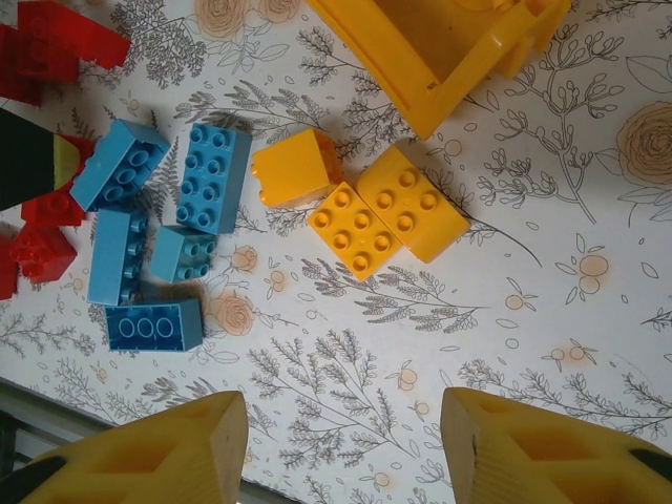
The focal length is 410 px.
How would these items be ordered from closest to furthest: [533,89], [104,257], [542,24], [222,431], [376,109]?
[222,431] → [542,24] → [533,89] → [376,109] → [104,257]

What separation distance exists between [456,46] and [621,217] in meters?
0.121

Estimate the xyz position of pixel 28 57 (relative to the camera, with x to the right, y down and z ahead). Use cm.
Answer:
(-21.7, -13.6, 28.4)

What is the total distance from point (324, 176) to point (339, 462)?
179 mm

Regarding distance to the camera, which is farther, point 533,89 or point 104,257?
point 104,257

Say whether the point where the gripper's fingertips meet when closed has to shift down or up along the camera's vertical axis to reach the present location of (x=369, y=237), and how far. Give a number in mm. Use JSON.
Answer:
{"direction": "up", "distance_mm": 43}

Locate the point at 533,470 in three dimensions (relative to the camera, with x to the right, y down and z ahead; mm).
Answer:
(28, 31, 58)

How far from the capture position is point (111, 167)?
10.12 inches

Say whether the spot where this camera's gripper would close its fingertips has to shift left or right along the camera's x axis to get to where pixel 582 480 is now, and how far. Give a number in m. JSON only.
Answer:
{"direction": "right", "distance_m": 0.034}

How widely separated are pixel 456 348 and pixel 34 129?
27.5 cm

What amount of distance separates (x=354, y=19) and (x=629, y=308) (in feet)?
0.646

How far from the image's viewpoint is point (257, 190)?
26.1 cm

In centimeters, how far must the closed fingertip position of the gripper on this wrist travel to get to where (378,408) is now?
16.8

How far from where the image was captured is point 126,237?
262mm

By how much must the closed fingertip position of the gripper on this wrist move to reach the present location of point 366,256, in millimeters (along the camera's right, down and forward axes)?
(14, -33, 130)

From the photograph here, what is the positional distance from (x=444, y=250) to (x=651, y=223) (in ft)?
0.326

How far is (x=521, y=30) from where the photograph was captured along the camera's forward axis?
0.141 m

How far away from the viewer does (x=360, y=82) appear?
0.773ft

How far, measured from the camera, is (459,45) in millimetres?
214

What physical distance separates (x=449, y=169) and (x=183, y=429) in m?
0.192

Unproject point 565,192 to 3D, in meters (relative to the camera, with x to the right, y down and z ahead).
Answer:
(0.116, -0.030, 0.208)

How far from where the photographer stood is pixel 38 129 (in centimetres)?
24.0

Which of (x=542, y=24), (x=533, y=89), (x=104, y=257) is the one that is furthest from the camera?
(x=104, y=257)

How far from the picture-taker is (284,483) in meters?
0.273

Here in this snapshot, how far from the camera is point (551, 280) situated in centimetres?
21.3

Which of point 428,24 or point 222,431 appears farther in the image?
point 428,24

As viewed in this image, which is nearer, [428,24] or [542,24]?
[542,24]
